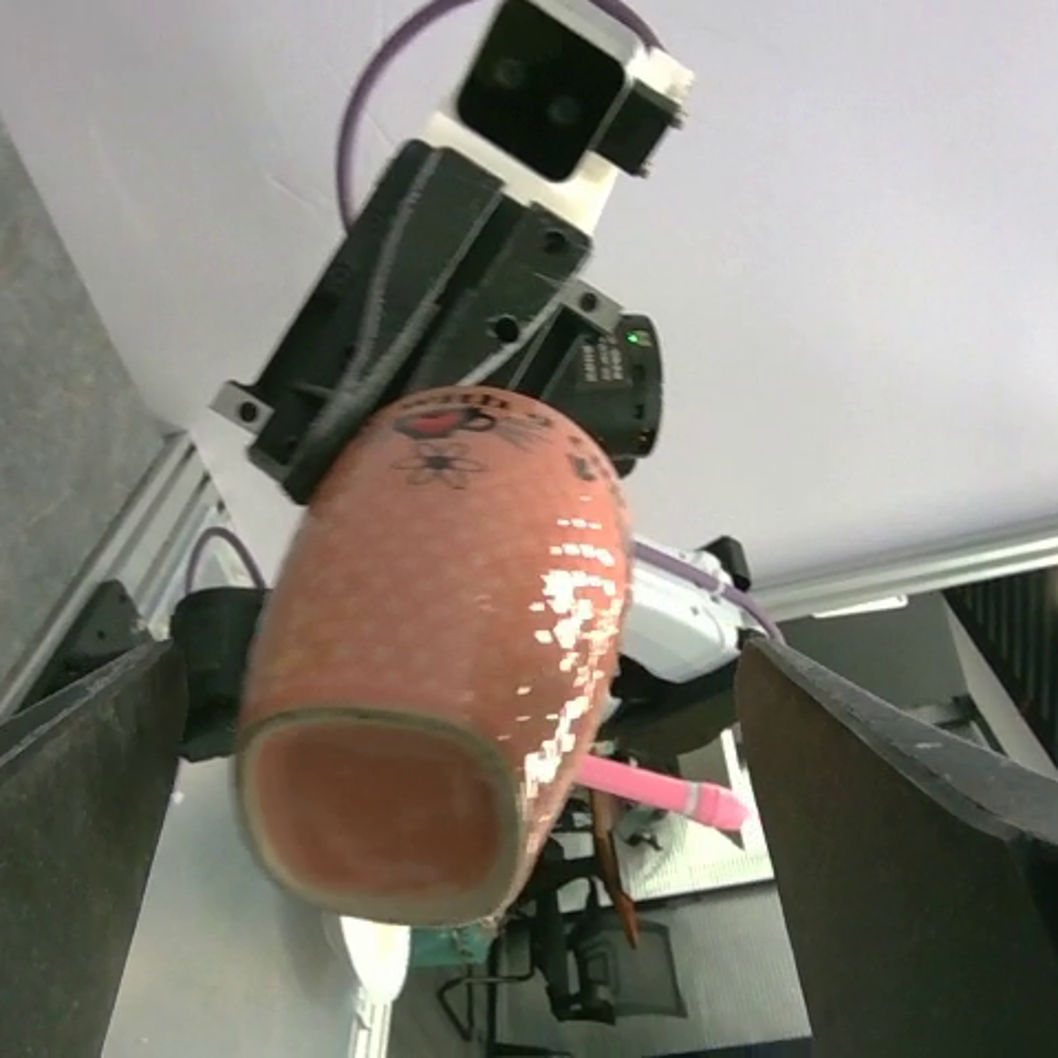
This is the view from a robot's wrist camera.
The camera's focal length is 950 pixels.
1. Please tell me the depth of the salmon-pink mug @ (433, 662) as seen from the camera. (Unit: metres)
Approx. 0.134 m
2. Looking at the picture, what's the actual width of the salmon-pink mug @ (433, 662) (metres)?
Approx. 0.056 m
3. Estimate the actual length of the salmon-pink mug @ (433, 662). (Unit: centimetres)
Approx. 9.9 cm
